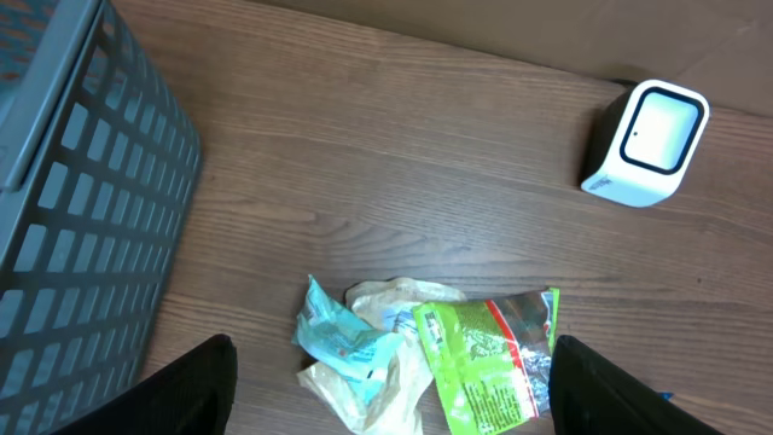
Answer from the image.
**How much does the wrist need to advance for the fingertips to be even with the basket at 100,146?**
175 millimetres

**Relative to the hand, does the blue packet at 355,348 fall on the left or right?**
Left

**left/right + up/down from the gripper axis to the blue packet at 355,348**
Left by 31 millimetres, then down by 202 millimetres

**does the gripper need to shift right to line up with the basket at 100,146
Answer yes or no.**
No

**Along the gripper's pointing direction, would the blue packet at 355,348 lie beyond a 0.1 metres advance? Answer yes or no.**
Yes

